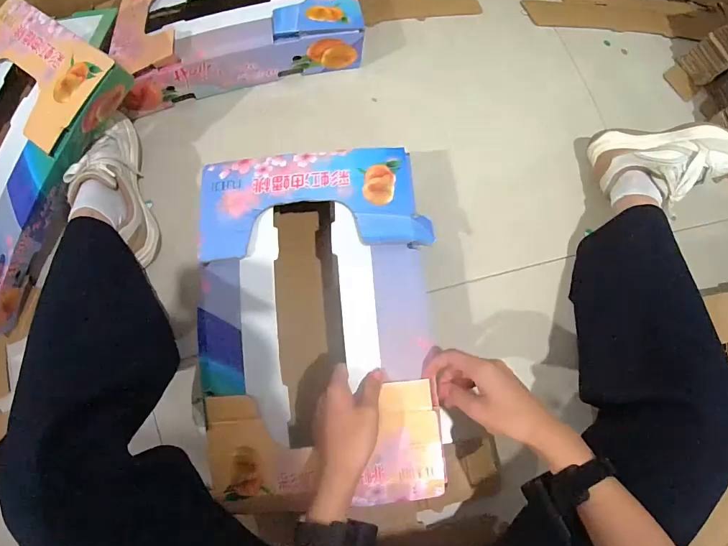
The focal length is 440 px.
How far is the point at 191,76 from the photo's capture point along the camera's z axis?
1.901ft

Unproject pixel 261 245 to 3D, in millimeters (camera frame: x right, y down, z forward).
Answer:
(-115, -31, 484)

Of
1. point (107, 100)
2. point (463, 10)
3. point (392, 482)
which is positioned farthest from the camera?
point (463, 10)

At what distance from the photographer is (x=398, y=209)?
0.493 meters

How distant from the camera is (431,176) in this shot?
618 mm

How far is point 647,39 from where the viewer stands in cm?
74.7

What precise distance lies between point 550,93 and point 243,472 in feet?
2.416

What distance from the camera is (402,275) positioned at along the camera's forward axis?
48.1 cm

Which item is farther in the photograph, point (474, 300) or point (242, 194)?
point (474, 300)

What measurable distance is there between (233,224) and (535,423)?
375 mm

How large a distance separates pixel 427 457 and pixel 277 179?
0.351 meters

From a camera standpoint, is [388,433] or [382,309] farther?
[382,309]

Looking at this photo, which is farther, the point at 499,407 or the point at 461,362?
the point at 461,362

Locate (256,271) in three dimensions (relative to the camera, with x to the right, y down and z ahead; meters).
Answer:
(-0.119, -0.003, 0.477)

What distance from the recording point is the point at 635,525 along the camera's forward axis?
0.883ft

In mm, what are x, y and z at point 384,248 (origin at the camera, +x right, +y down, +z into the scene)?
(23, -27, 485)

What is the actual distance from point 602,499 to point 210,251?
1.533 feet

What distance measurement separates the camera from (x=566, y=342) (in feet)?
1.824

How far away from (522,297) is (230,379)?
1.290 ft

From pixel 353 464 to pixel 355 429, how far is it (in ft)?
0.108

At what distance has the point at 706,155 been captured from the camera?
1.584ft

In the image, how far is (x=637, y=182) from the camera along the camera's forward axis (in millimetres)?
535

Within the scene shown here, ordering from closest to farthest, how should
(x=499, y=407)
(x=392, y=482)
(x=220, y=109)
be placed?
(x=499, y=407) → (x=392, y=482) → (x=220, y=109)
